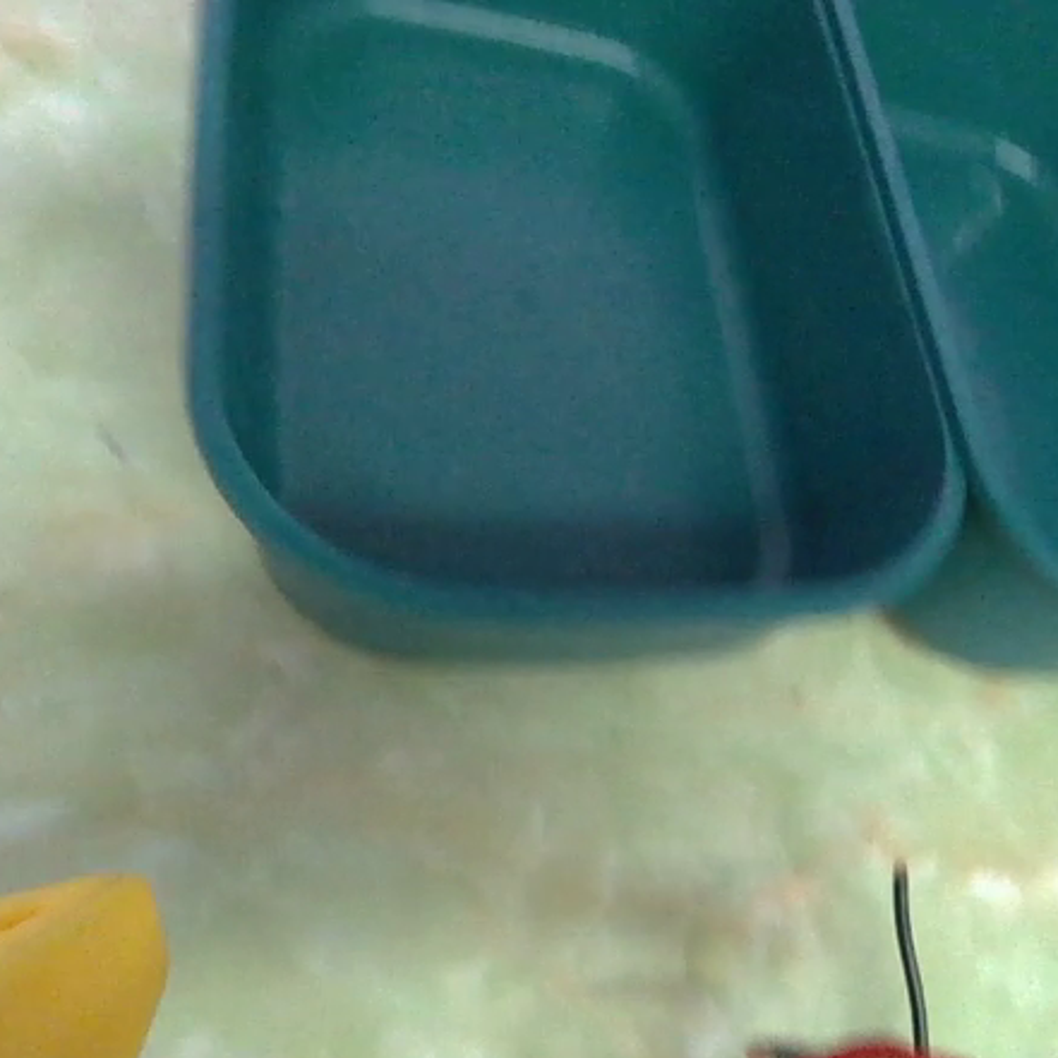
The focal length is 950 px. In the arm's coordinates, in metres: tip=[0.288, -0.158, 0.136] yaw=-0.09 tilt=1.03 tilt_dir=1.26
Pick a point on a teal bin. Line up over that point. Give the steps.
Teal bin: pixel (560, 337)
Where the gripper would land: (433, 965)
Error right in the image: about 0.018 m
Error up in the image: about 0.166 m
Image right, in the arm's axes = (cos(yaw), sin(yaw)) = (cos(-0.09), sin(-0.09)) = (0.996, -0.090)
Image up, in the arm's axes = (-sin(yaw), cos(yaw)) = (0.090, 0.996)
Move = error right * image right + error up * image up = 0.018 * (0.996, -0.090) + 0.166 * (0.090, 0.996) = (0.033, 0.164) m
Goal = tip + move = (0.288, -0.158) + (0.033, 0.164) = (0.321, 0.006) m
Distance to move = sqrt(0.033^2 + 0.164^2) = 0.167 m
Lined up already (within 0.02 m)? 0.167 >= 0.02, so no
